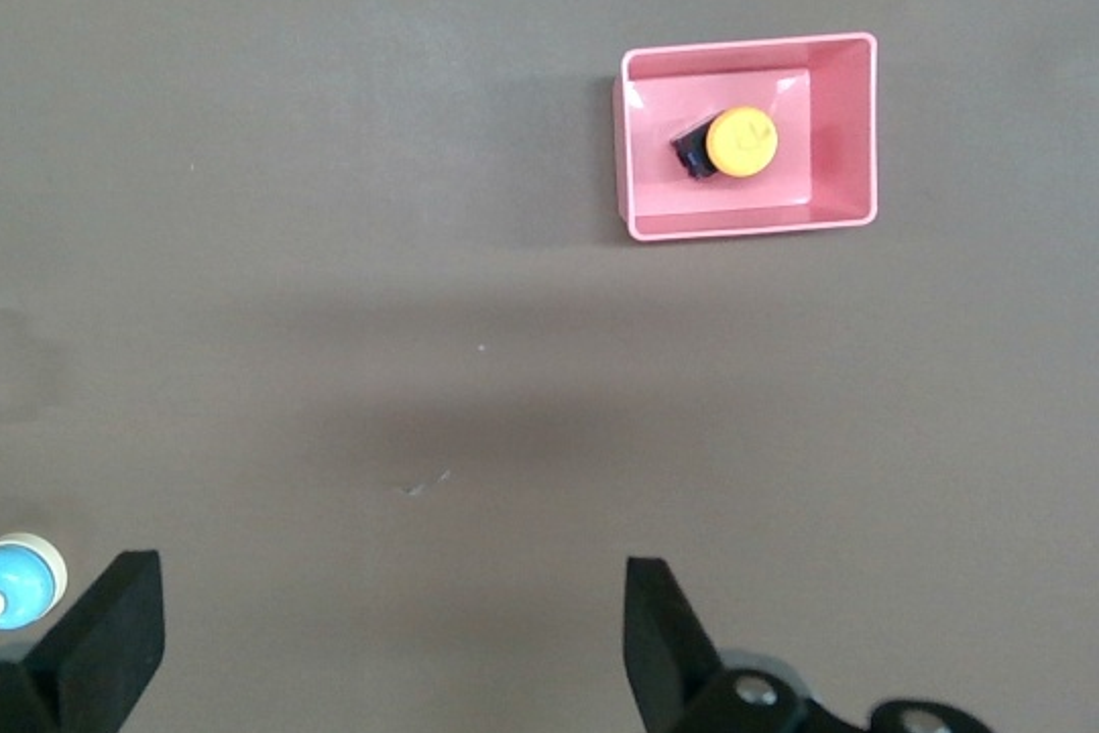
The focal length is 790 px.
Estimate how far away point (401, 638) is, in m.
0.57
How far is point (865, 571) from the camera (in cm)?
55.9
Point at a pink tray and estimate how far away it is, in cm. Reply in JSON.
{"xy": [817, 82], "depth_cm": 50.2}
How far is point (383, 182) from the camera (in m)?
0.53
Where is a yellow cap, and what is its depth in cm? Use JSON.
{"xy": [743, 135], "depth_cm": 43.8}
